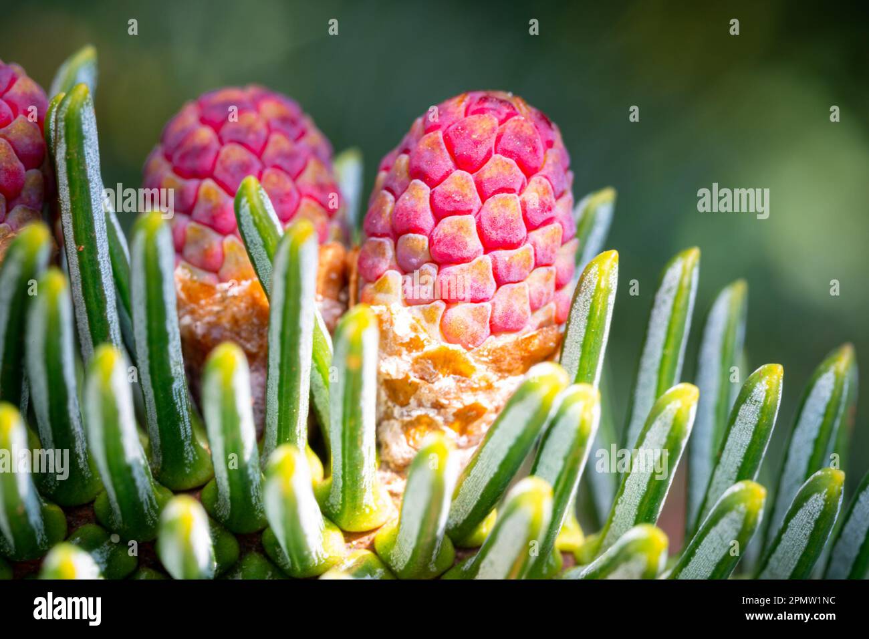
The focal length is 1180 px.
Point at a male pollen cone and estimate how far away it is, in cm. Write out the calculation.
Pixel: (466, 266)
Endpoints: (399, 470), (498, 91)
Apparent size = sqrt((498 - 399)^2 + (470 - 91)^2) = 392 px
Physical size: about 1.5 cm
Distance = focal length * physical size / apparent size = 1180 * 1.5 / 392 = 4.5 cm
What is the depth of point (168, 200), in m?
0.048
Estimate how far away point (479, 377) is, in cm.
4.6
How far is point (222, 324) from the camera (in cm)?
4.8
